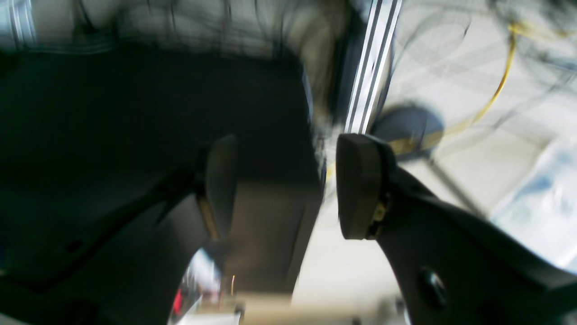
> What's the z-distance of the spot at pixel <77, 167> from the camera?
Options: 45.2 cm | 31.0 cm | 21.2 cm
21.2 cm
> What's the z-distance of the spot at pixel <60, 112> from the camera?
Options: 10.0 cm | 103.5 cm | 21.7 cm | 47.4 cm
21.7 cm
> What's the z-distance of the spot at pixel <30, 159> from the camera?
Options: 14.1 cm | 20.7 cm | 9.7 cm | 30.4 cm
20.7 cm
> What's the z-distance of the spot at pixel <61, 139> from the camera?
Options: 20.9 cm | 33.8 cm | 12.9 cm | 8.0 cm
20.9 cm
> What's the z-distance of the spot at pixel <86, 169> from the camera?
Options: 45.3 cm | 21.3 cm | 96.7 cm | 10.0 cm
21.3 cm
